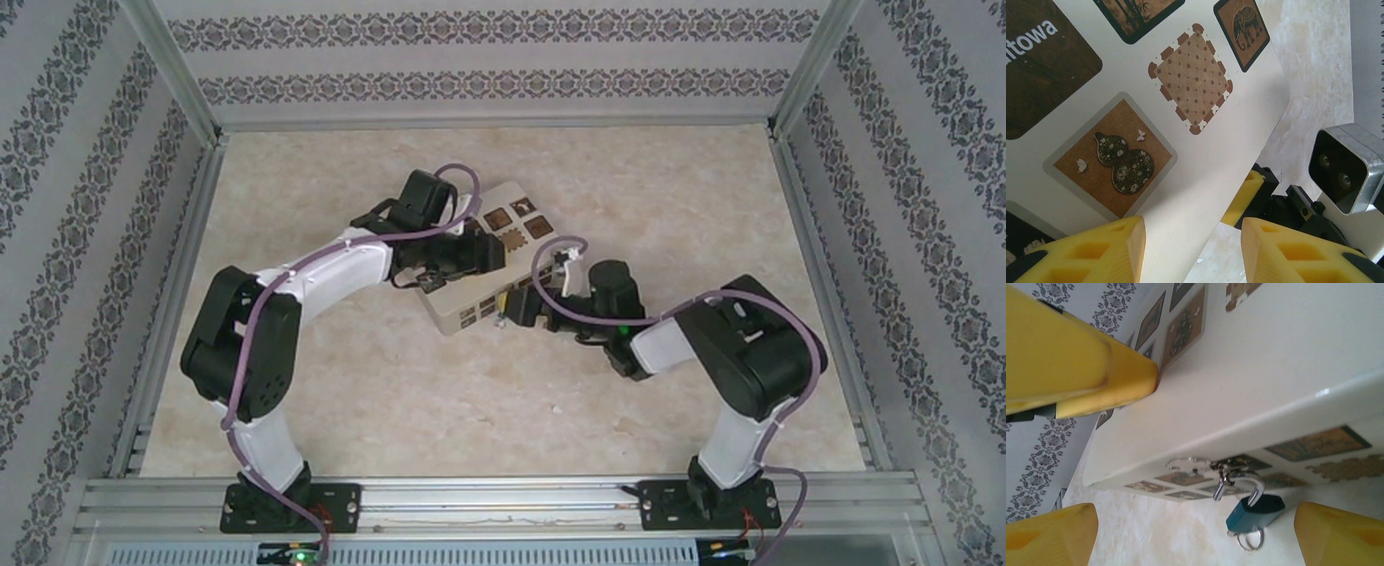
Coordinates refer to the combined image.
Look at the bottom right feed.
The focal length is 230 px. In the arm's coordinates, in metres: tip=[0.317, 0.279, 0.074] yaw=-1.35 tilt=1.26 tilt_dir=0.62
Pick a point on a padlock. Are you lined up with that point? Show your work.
Padlock: at (1254, 513)
Where the gripper would land if lowered vertically: (1285, 533)
Gap right in the image ≈ 0.002 m
Gap up in the image ≈ 0.007 m
Image right, in the arm's axes = (cos(yaw), sin(yaw)) = (cos(-1.35), sin(-1.35)) = (0.219, -0.976)
Image up, in the arm's axes = (-sin(yaw), cos(yaw)) = (0.976, 0.219)
Move = gap right * image right + gap up * image up = 0.002 * (0.219, -0.976) + 0.007 * (0.976, 0.219) = (0.007, 0.000) m
New position = tip + move = (0.317, 0.279) + (0.007, 0.000) = (0.324, 0.279) m
Distance to move = sqrt(0.007^2 + 0.000^2) = 0.007 m
Lined up (within 0.02 m)? 0.007 < 0.02, so yes
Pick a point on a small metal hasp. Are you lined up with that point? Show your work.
Small metal hasp: at (1223, 473)
Where the gripper would land if lowered vertically: (1285, 533)
Gap right in the image ≈ 0.011 m, ignoring height (the point only appears left of the landing spot because of the viewpoint)
Gap up in the image ≈ 0.016 m
Image right, in the arm's axes = (cos(yaw), sin(yaw)) = (cos(-1.35), sin(-1.35)) = (0.219, -0.976)
Image up, in the arm's axes = (-sin(yaw), cos(yaw)) = (0.976, 0.219)
Move = gap right * image right + gap up * image up = 0.011 * (0.219, -0.976) + 0.016 * (0.976, 0.219) = (0.018, -0.007) m
New position = tip + move = (0.317, 0.279) + (0.018, -0.007) = (0.335, 0.272) m
Distance to move = sqrt(0.018^2 + (-0.007)^2) = 0.019 m
Lined up (within 0.02 m)? 0.019 < 0.02, so yes
